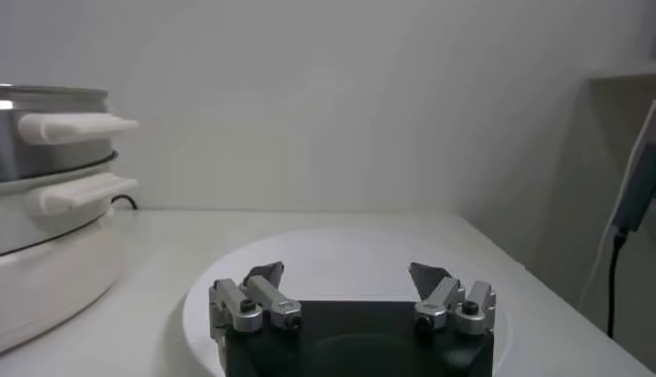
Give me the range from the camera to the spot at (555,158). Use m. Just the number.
0.661
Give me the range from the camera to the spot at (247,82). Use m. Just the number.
0.604
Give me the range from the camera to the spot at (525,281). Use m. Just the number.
0.432
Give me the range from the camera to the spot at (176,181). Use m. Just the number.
0.651
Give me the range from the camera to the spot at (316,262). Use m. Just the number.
0.453
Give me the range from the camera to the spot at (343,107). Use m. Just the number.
0.622
